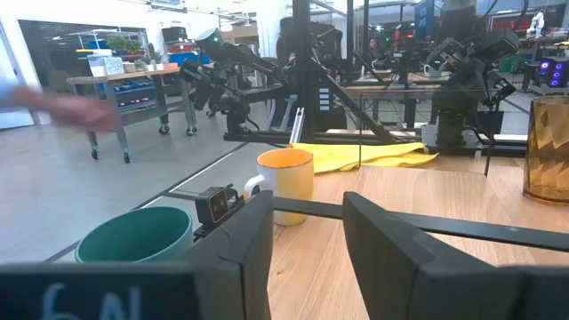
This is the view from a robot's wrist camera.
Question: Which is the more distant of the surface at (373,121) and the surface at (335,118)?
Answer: The surface at (335,118)

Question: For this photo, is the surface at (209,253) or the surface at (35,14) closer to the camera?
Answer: The surface at (209,253)

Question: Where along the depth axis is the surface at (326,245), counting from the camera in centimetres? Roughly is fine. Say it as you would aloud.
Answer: Thirty-nine centimetres

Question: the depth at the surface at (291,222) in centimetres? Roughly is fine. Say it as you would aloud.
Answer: Forty-four centimetres

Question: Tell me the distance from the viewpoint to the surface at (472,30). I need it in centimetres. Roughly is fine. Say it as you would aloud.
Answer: Fifty-four centimetres

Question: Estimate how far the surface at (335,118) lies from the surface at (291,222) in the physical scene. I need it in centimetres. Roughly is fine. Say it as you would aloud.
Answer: Fifty-five centimetres

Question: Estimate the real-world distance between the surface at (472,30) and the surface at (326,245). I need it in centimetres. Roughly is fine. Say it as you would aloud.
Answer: Forty-nine centimetres

